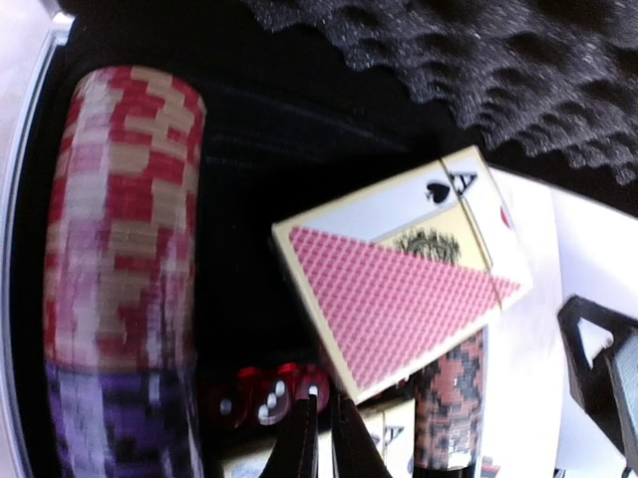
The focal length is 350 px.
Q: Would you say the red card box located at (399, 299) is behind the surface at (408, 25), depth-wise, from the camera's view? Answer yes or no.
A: yes
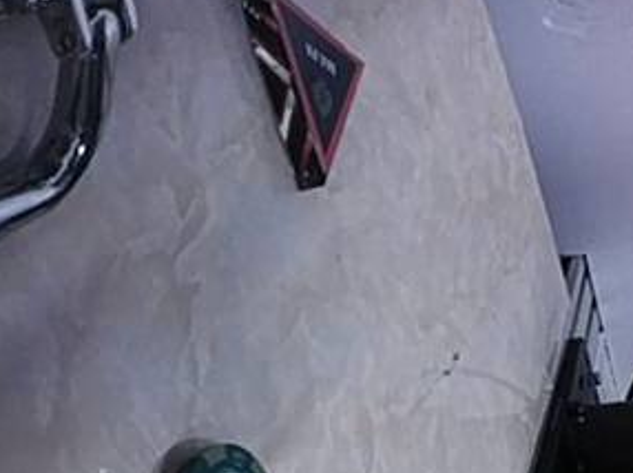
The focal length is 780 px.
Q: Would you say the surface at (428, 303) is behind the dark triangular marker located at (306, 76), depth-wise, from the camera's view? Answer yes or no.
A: yes
